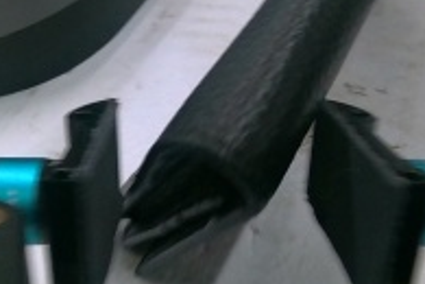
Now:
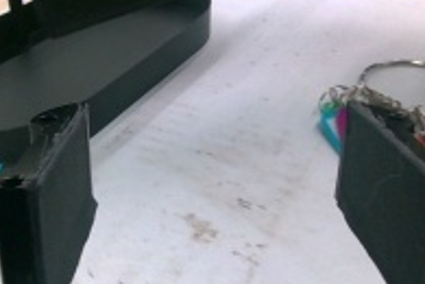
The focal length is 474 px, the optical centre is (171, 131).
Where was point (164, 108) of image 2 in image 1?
out of view
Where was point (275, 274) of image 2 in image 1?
out of view
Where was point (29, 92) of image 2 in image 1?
out of view
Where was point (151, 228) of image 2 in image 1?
hidden
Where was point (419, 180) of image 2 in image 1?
on the gripper
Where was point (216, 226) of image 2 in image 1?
hidden
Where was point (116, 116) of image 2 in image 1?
out of view
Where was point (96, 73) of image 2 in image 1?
out of view
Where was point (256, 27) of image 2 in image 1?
out of view
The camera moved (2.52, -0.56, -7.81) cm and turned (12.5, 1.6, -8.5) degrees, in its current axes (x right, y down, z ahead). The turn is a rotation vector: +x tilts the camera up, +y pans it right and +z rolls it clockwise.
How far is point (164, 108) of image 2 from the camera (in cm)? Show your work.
Match in image 1: out of view, so can't triangulate
Depth by eye ≈ 34.3 cm
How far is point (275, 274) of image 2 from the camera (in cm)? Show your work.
Match in image 1: out of view, so can't triangulate
Depth by eye ≈ 22.5 cm
